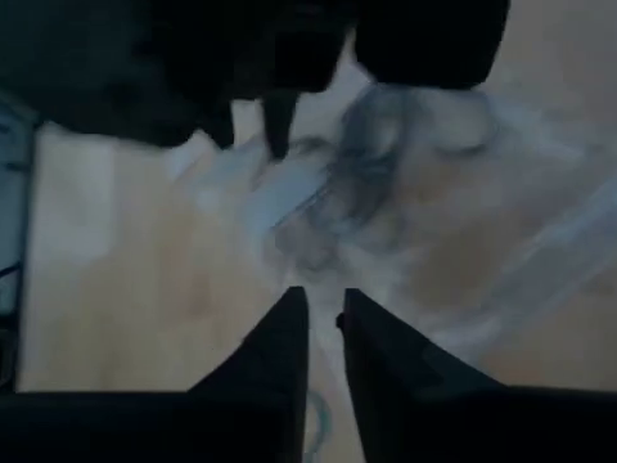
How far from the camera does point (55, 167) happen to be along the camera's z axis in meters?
0.391

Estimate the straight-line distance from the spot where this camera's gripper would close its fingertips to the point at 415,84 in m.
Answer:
0.068

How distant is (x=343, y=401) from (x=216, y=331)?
88mm

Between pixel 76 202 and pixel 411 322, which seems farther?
pixel 76 202

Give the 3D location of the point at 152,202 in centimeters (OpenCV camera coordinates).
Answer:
(-11.8, -2.2, 30.7)

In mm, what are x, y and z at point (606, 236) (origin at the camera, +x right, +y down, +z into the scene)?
(117, 2, 172)

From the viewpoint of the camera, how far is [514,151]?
0.650ft

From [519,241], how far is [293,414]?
0.158m

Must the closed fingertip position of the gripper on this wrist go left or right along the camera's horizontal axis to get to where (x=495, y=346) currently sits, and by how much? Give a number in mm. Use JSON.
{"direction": "right", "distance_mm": 74}

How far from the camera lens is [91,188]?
35.0 cm

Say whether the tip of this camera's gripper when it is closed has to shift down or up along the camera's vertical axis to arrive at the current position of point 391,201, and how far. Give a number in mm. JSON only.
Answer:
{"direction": "up", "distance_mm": 35}

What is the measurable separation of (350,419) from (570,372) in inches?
3.62

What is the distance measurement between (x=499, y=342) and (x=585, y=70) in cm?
12.8

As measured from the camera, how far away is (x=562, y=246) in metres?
0.178

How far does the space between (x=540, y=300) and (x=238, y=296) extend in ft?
0.500

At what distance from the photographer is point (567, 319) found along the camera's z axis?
169 millimetres

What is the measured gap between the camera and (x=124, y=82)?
84 mm

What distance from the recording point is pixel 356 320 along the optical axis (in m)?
0.083

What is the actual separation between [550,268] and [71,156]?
39.5 cm

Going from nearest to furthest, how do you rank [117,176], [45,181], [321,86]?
[321,86]
[117,176]
[45,181]

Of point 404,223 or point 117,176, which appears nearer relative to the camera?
point 404,223

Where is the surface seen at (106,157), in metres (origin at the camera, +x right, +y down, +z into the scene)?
(-0.178, -0.065, 0.354)

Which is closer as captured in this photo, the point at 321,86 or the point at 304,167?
the point at 321,86

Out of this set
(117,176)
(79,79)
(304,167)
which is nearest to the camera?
(79,79)

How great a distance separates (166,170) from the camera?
12.18 inches

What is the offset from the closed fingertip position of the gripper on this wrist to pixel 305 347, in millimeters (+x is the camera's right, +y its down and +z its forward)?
(-3, 2, -35)

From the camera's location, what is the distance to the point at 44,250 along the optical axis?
35.8 cm
